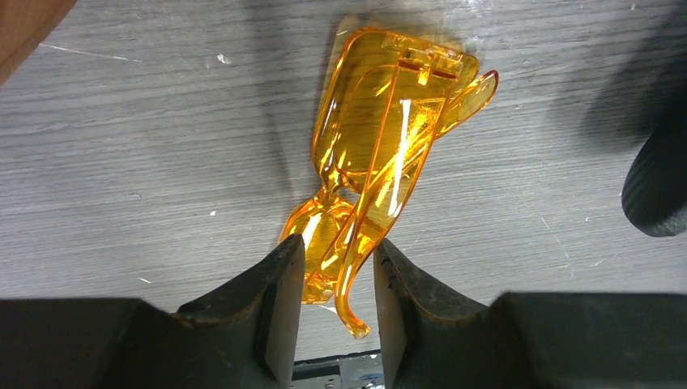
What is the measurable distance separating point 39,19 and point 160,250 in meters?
0.123

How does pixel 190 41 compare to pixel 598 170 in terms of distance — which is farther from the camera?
pixel 598 170

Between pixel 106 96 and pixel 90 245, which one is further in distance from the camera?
pixel 90 245

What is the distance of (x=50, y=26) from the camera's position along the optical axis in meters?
0.074

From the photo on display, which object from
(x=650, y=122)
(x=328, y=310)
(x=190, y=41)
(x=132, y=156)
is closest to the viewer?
(x=190, y=41)

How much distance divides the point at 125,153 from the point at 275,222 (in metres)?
0.067

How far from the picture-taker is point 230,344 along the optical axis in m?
0.050

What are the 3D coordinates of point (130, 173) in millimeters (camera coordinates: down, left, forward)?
(-9, 81, 132)

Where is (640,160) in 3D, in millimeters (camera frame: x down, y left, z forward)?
(-14, -120, 140)

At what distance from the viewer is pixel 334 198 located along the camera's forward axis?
141mm

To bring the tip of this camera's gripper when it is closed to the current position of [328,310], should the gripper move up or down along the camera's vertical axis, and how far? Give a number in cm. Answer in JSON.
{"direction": "down", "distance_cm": 6.3}

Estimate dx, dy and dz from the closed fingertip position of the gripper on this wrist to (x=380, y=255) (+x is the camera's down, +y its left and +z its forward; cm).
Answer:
(0.2, -1.5, -3.5)

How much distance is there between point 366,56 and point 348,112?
0.019 meters

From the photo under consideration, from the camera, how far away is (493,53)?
11.4 centimetres

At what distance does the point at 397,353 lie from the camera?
7.5 centimetres

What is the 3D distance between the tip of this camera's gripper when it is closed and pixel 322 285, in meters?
0.031

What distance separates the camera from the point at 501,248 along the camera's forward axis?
21.3 cm

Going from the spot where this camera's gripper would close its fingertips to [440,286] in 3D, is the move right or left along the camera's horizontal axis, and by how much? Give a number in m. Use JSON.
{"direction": "right", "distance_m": 0.027}

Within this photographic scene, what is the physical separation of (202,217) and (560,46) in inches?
6.02

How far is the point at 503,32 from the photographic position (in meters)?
0.109

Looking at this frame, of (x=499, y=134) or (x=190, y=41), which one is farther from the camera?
(x=499, y=134)

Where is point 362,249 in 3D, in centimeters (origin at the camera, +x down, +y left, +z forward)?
(2.2, -0.8, 14.5)

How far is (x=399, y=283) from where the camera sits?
89 mm

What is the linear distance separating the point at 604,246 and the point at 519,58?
0.591 feet

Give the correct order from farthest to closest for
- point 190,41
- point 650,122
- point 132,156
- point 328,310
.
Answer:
1. point 328,310
2. point 650,122
3. point 132,156
4. point 190,41

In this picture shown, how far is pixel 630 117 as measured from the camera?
145 millimetres

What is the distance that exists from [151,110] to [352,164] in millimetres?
69
